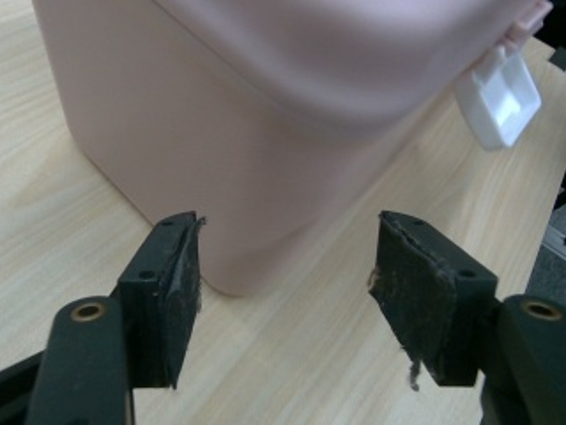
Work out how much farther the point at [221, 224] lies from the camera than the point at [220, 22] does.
approximately 2.4 inches
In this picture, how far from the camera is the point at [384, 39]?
approximately 3.0 inches
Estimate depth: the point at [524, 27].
approximately 5.4 inches
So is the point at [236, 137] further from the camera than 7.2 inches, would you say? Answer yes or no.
no
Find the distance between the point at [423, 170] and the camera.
approximately 11.3 inches
